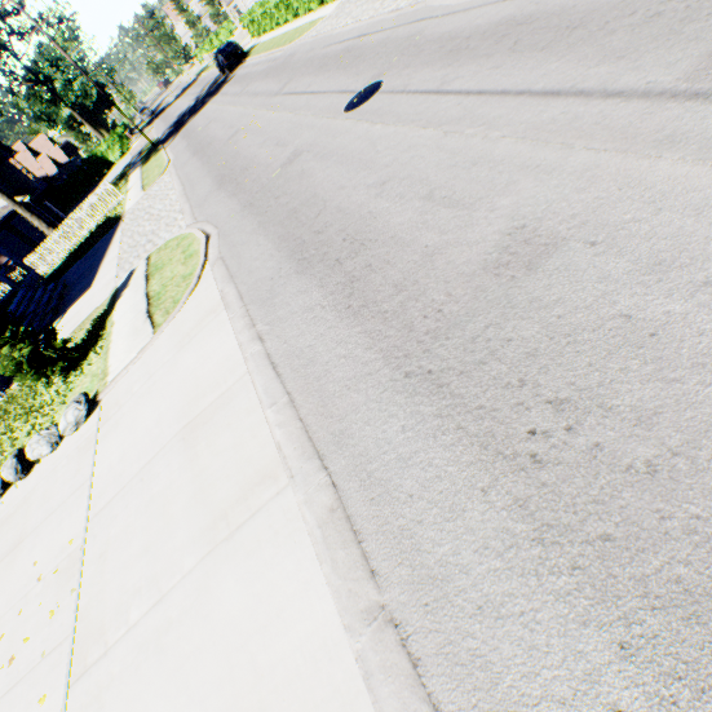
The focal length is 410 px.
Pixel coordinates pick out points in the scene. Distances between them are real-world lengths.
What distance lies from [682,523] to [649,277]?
1893mm

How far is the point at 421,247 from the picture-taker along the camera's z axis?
17.1 feet

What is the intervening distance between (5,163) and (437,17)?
150 feet

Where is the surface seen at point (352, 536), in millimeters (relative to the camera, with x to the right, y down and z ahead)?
(-36, 1500, 3468)

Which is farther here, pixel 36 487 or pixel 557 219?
pixel 36 487

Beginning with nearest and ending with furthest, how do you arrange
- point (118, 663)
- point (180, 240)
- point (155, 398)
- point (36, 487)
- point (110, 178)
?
point (118, 663) → point (155, 398) → point (36, 487) → point (180, 240) → point (110, 178)

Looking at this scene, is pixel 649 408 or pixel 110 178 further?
pixel 110 178

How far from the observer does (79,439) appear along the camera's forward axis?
7.79 metres

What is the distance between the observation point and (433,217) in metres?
5.43

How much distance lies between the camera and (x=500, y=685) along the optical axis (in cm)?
243

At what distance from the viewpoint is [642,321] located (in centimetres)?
316

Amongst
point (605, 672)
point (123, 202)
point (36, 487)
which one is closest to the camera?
point (605, 672)

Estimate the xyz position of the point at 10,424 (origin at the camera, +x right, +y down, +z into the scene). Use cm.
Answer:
(-925, 183, 1090)

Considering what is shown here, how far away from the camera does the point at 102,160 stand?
152ft

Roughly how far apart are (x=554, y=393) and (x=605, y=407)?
1.15 feet

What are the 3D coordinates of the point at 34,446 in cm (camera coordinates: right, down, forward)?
(-638, 179, 807)

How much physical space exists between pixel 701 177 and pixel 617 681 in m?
3.84

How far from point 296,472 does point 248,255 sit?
541cm

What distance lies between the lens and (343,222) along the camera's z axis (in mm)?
6764

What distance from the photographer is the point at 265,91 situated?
18190 mm

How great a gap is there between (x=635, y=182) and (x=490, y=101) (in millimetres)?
3375

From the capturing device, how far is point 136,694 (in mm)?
3751

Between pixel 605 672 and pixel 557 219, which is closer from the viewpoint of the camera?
pixel 605 672
